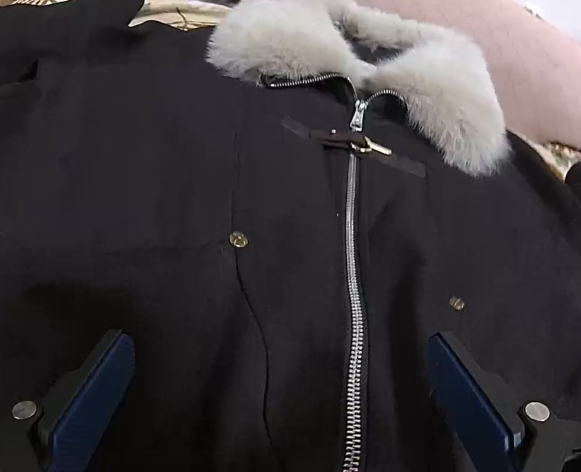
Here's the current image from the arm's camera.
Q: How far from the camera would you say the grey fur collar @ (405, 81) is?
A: 32.4 centimetres
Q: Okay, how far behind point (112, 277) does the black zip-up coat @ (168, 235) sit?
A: 2.9 centimetres
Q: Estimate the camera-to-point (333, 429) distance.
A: 12.5 centimetres
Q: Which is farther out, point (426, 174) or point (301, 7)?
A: Point (301, 7)
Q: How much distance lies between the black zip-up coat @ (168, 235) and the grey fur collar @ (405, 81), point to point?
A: 28.1 centimetres
